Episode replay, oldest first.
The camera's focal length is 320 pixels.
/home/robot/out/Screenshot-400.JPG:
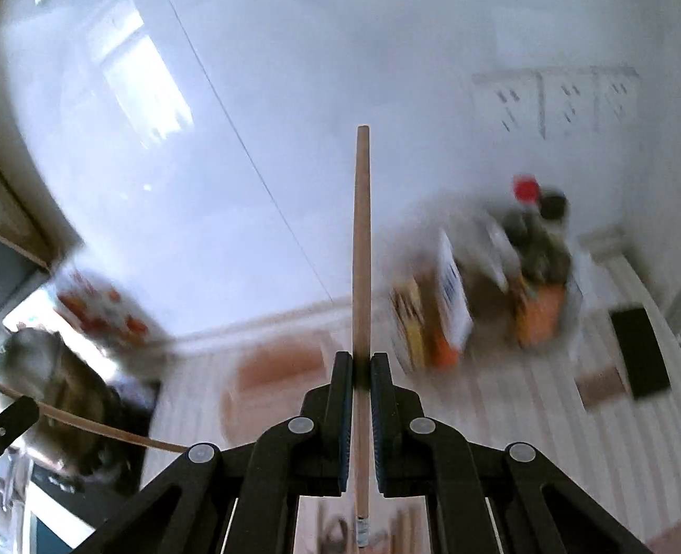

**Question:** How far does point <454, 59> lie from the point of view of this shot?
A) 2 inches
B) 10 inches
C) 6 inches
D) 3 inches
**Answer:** B)

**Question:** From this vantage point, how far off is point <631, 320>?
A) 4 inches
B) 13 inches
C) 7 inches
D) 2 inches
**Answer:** B)

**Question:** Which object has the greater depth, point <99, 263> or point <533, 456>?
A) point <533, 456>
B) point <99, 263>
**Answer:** B)

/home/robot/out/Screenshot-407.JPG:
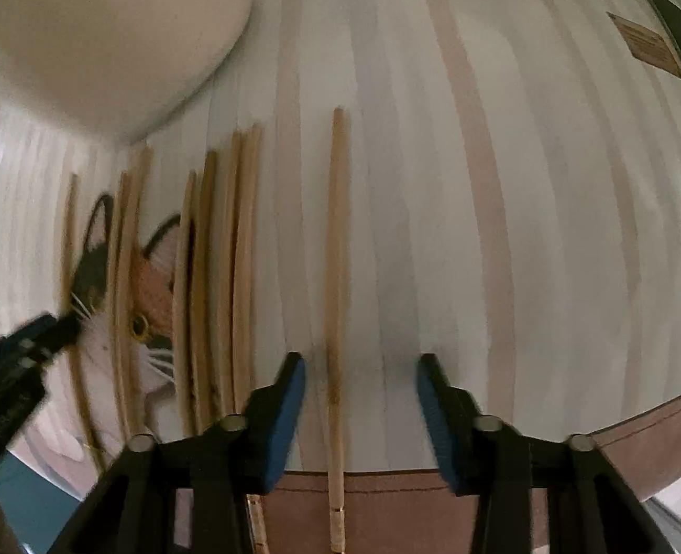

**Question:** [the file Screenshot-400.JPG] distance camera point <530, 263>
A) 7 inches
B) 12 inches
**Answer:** B)

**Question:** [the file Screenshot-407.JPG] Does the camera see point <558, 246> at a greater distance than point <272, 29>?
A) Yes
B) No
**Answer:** B)

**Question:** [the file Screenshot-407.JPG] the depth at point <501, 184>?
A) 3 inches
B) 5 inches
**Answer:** B)

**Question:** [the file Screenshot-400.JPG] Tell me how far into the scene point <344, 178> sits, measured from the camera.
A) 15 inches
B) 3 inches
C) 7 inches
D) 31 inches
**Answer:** A)

